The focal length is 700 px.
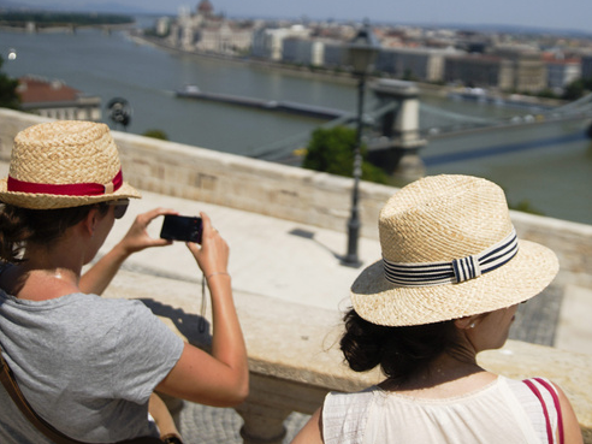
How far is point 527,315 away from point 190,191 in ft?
9.68

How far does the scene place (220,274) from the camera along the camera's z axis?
3.49 feet

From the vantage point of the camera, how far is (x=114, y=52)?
7772 centimetres

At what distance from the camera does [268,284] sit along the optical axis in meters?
5.02

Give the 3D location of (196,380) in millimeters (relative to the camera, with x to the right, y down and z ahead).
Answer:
(-126, 203, 915)

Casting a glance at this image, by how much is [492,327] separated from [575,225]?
456 cm

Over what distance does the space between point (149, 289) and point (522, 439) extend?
88 centimetres

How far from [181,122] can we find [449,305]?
46731 mm

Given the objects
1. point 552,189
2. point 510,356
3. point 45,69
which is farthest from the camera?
point 45,69

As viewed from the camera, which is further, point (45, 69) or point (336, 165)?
point (45, 69)

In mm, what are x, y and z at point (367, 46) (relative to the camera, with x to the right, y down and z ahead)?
(616, -1511, 5962)

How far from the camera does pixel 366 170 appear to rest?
21.9 metres

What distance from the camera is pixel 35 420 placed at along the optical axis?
90 cm

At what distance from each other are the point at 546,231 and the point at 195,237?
4.19 metres

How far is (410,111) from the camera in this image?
37.7 meters

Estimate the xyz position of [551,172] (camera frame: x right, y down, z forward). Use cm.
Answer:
(1420, -273, 3805)

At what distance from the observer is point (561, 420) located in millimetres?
699

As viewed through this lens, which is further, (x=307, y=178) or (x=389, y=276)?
(x=307, y=178)

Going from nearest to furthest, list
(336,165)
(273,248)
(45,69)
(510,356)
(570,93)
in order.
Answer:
(510,356), (273,248), (336,165), (45,69), (570,93)

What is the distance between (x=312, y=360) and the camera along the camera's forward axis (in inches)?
44.8

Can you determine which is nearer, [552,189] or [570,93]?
[552,189]

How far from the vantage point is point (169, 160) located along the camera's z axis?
5.99 metres

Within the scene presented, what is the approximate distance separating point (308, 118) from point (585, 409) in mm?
51244
